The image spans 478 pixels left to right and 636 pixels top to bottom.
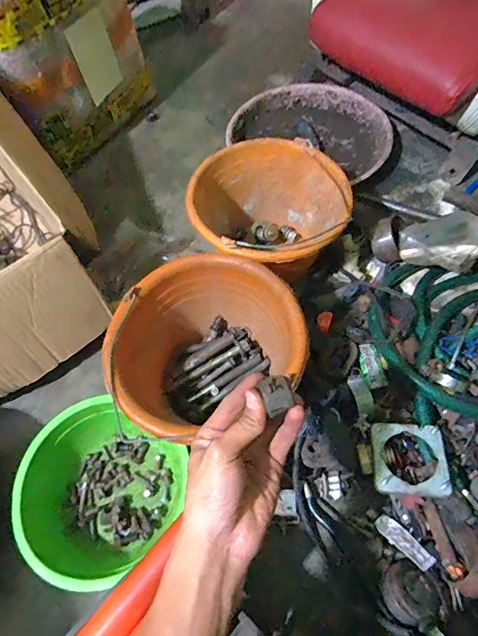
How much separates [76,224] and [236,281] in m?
0.271

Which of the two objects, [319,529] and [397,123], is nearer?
[319,529]

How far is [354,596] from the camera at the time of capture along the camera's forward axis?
49.6cm

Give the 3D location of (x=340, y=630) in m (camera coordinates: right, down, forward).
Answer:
(0.120, 0.368, 0.483)

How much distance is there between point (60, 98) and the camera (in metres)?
0.794

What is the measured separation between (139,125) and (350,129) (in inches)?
19.73

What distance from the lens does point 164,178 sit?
0.888 meters

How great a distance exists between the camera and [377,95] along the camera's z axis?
87.5 cm

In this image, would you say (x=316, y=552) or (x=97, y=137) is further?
(x=97, y=137)

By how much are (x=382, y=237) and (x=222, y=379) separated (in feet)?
1.197

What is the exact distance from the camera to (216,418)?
0.339 meters

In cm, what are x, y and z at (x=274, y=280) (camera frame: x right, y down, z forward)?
(4.7, -5.1, 55.2)

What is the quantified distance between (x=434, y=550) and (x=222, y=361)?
1.173 ft

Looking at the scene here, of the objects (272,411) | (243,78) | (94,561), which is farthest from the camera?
(243,78)

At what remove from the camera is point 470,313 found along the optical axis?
0.669 m

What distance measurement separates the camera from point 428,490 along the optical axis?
49.1 centimetres

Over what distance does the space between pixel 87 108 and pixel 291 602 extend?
0.936 m

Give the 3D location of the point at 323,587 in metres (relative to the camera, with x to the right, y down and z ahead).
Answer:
(0.105, 0.335, 0.509)

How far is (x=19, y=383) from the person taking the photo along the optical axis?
0.621 metres

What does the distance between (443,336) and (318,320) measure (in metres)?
0.191

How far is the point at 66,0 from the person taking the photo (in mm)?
727

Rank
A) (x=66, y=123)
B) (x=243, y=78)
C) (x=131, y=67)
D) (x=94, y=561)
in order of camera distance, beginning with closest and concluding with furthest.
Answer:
1. (x=94, y=561)
2. (x=66, y=123)
3. (x=131, y=67)
4. (x=243, y=78)

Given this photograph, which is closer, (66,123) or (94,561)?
(94,561)
